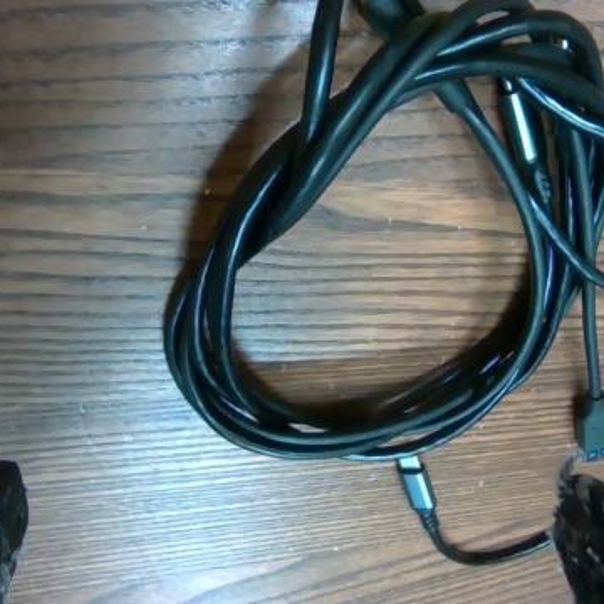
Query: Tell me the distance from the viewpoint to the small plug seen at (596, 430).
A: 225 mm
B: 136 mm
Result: A
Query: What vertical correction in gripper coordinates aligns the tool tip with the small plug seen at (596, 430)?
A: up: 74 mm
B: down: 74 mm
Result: B
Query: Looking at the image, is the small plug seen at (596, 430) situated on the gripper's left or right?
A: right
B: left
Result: A
